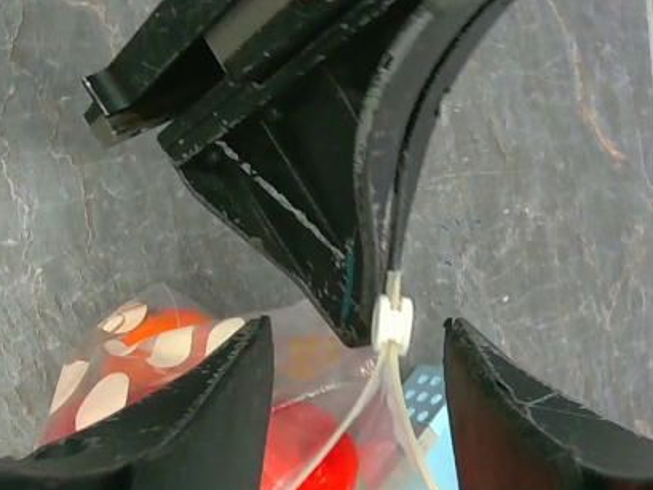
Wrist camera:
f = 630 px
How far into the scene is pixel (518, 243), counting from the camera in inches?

about 20.3 inches

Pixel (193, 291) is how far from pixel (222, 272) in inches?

about 0.9 inches

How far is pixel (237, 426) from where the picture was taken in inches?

about 4.2 inches

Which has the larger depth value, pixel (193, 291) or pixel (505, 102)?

pixel (505, 102)

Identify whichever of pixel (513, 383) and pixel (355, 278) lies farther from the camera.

pixel (355, 278)

